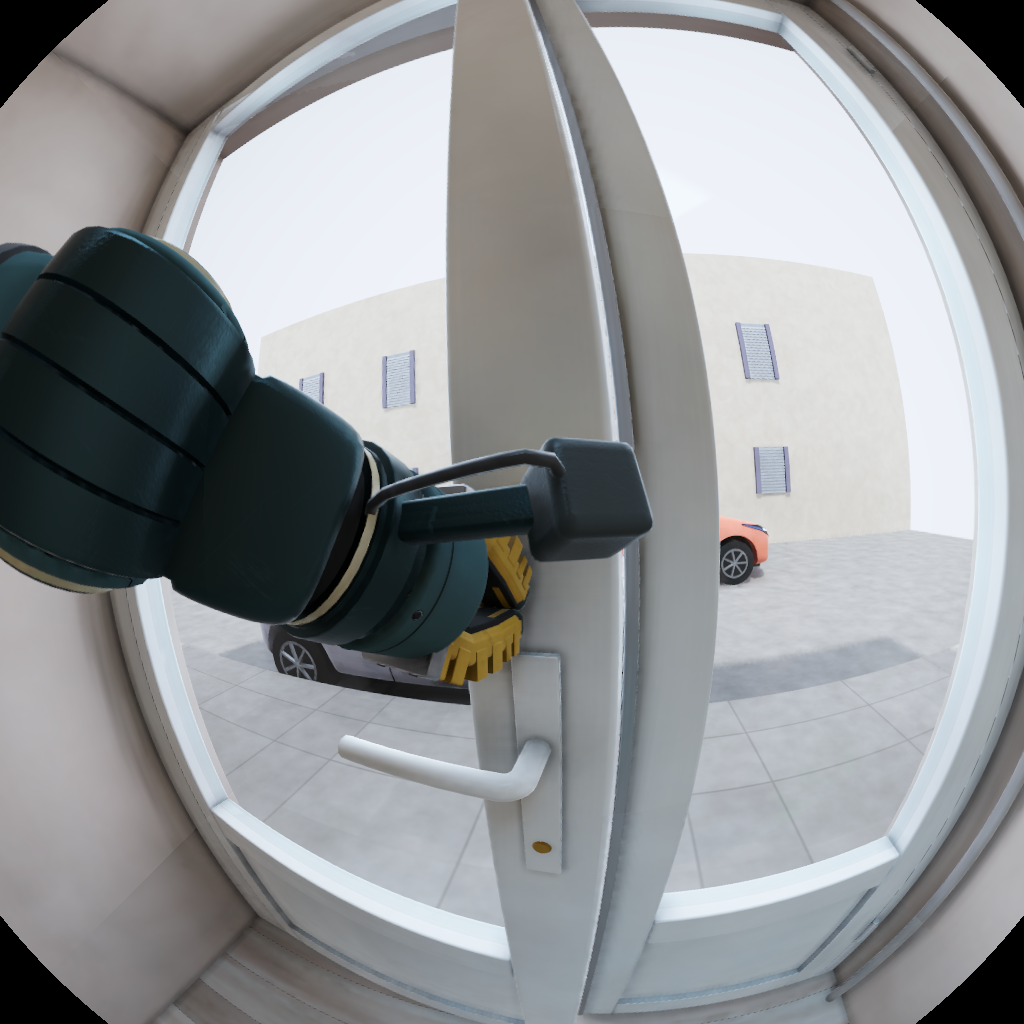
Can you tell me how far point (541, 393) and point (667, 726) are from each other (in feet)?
0.97

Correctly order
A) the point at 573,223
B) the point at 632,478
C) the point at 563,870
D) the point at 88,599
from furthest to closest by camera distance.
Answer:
the point at 88,599 > the point at 563,870 > the point at 573,223 > the point at 632,478

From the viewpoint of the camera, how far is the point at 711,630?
0.928 feet

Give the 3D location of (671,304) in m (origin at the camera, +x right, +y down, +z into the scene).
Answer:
(0.131, -0.171, 0.274)

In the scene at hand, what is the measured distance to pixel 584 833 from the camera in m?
0.23

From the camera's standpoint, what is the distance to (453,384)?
234mm

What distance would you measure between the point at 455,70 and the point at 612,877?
0.90m

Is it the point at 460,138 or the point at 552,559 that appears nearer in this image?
the point at 552,559

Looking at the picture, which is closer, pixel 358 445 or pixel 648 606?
pixel 358 445

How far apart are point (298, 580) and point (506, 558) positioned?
119 millimetres

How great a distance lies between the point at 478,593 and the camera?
0.14 m

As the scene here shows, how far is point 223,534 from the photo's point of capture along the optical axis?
74 mm

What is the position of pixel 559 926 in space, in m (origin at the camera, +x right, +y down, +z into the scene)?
(0.049, 0.426, 0.239)

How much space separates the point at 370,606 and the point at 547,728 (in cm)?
17.6

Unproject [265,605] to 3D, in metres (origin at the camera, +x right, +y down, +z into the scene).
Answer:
(-0.059, 0.022, 0.079)

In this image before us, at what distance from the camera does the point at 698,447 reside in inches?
10.95

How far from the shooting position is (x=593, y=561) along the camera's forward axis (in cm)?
21.4

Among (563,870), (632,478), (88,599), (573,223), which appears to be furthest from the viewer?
(88,599)

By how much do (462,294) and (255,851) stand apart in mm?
925

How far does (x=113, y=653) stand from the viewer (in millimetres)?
480

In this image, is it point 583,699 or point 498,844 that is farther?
point 498,844

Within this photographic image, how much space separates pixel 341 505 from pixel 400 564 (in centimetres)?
2.4

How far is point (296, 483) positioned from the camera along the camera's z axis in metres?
0.09
